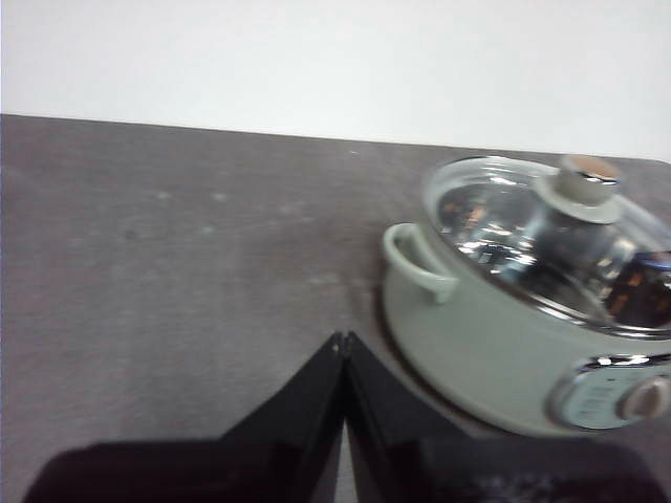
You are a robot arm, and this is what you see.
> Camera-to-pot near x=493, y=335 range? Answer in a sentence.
It's roughly 0.334 m from the lens.
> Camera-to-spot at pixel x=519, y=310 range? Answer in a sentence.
It's roughly 0.316 m from the lens.
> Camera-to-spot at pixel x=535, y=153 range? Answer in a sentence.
It's roughly 0.907 m from the lens.
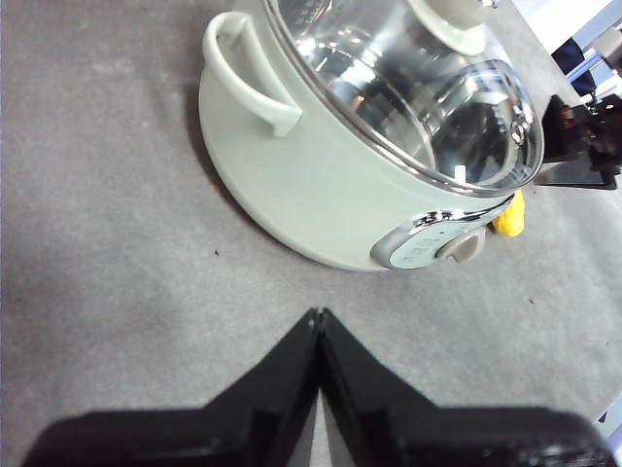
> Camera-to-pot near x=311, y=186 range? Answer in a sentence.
It's roughly 0.273 m from the lens.
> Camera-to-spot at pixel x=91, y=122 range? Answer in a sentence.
It's roughly 0.316 m from the lens.
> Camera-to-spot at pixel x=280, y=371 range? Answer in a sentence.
It's roughly 0.092 m from the lens.
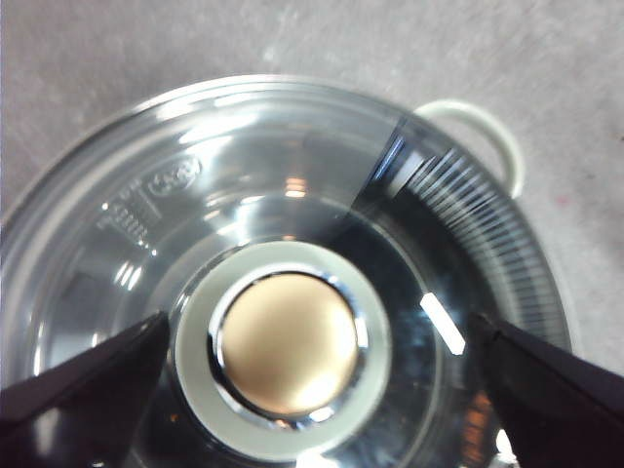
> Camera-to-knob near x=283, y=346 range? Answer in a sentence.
It's roughly 0.129 m from the lens.
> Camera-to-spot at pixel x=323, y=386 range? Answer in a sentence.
It's roughly 0.128 m from the lens.
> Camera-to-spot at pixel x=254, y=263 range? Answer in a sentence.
It's roughly 0.141 m from the lens.
